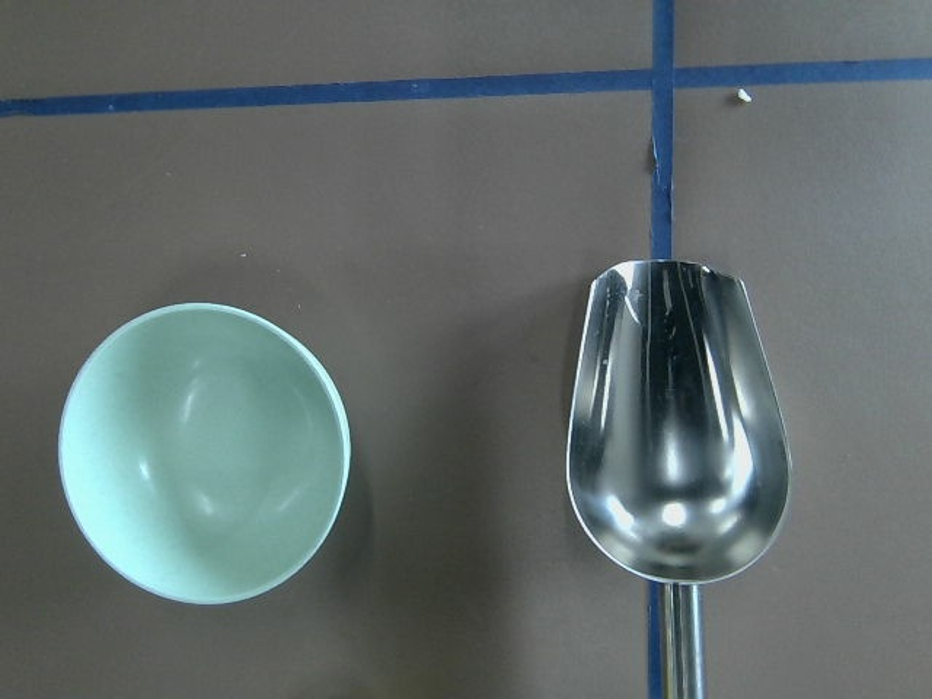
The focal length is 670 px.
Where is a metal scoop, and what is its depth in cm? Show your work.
Position in the image: (677, 436)
Edge pixels: (567, 479), (790, 479)
Span in the image = 790 − 567 = 223 px
Actual span ≈ 9.9 cm
Depth = focal length × actual span / span in the image = 670 × 9.9 / 223 = 29.7 cm
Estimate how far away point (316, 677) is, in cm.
36.0
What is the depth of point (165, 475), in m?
0.349
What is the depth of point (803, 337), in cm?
32.9
